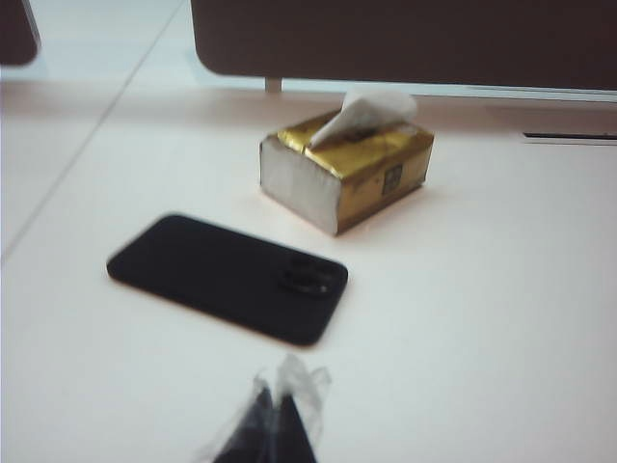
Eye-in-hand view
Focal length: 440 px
Looking down from my wrist, is the tissue pack at [337, 182] off to my left?
no
What's the fingertip-to-target distance if the target is the phone at [277, 289]? [meters]
0.208
In the direction the gripper is pointing, how far off is the tissue pack at [337, 182]? [meters]
0.251
